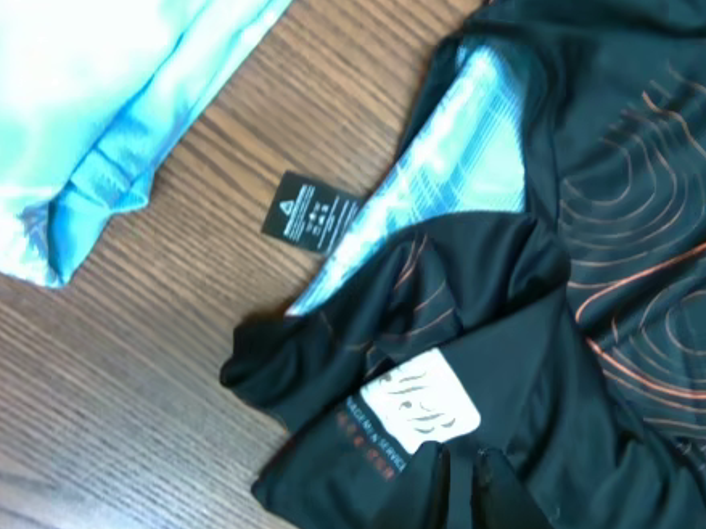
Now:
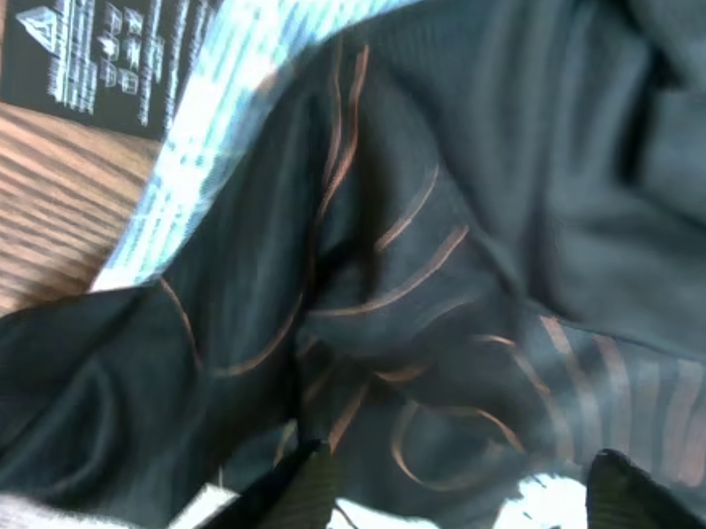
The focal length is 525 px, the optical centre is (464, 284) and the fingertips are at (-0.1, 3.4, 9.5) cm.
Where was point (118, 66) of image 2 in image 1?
[313, 224]
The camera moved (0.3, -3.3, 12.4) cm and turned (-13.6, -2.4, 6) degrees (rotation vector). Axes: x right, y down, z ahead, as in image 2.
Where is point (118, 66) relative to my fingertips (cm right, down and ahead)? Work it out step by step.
Match in image 1: (313, 224)
Lens distortion: small
With the camera's turn undone = (313, 224) rotated by (13.6, 2.4, -6) degrees = (317, 110)
Disparity in x = 317 - 118 = 199 px
Pixels from centre = 317 - 464 = -147 px
Depth = (focal length * move right - pixels from centre * move ahead) / disparity = (525 * 0.3 - (-147) * 12.4) / 199 = (157.5 - (-1822.8)) / 199 = 1980.3 / 199 = 10.0 cm
Right of the camera ≈ -6.7 cm
Down from the camera ≈ -4.2 cm
From the fingertips = (right, down, depth) - fingertips = (-6.7, -4.2, 10.0) - (-0.1, 3.4, 9.5) = (-6.6, -7.6, 0.5) cm
Would closing now pinch that exact spot? no
